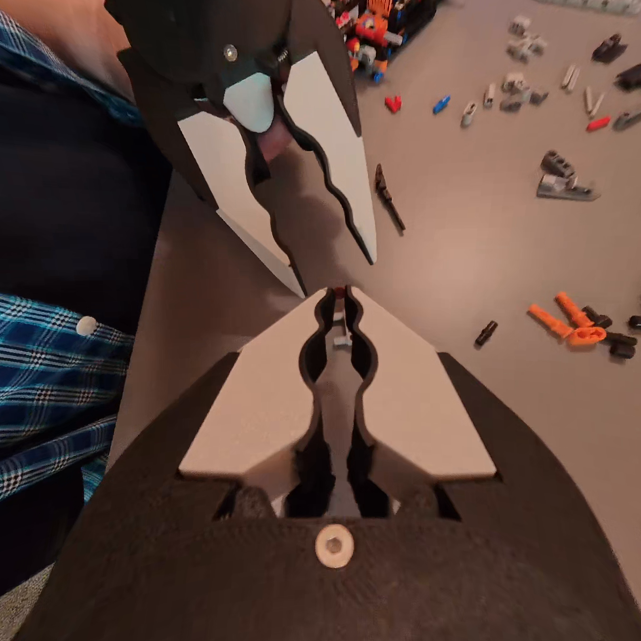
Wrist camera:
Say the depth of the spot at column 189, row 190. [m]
0.270 m
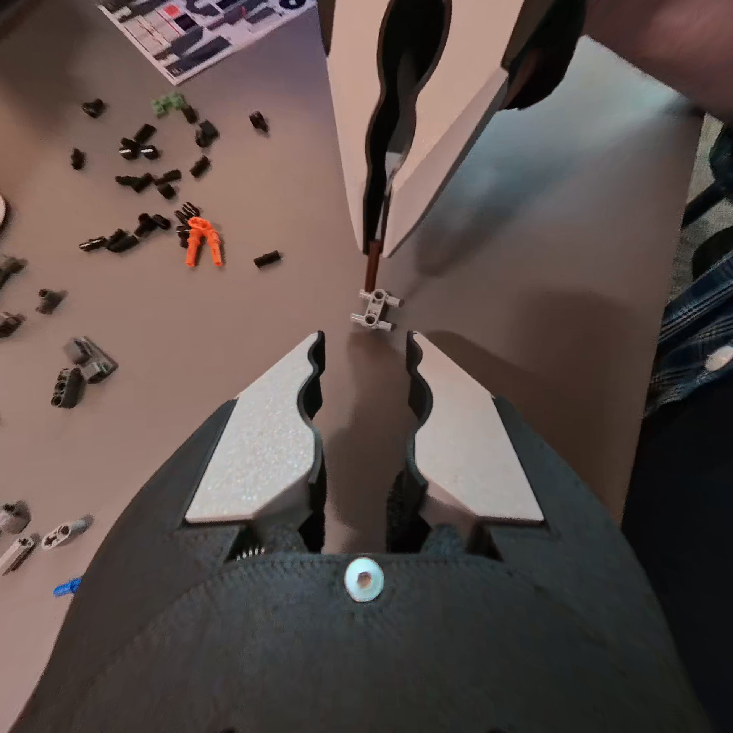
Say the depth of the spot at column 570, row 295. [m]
0.175 m
